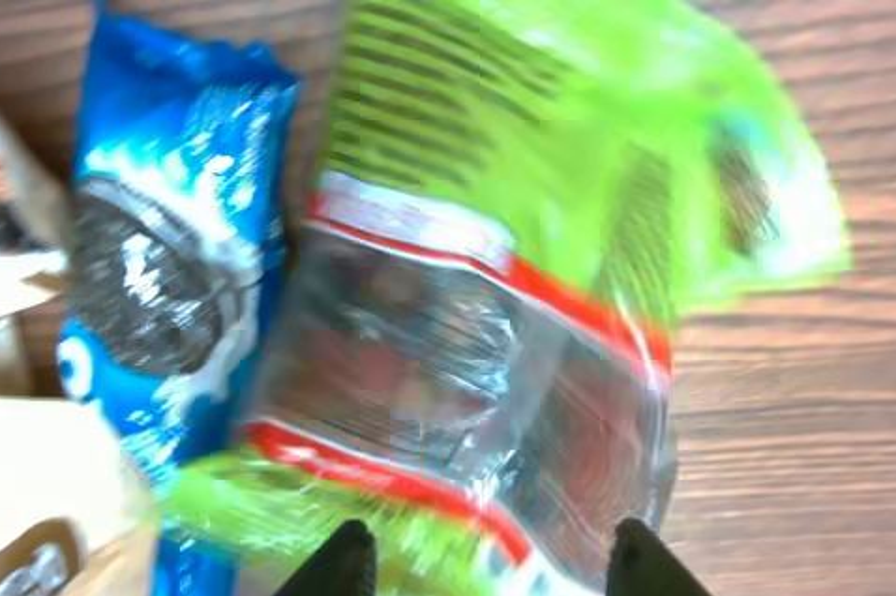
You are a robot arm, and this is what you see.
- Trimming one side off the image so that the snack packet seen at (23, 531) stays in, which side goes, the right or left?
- Right
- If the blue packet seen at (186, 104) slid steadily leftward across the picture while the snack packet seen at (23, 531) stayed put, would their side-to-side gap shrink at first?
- Yes
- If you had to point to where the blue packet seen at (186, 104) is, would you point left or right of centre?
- Left
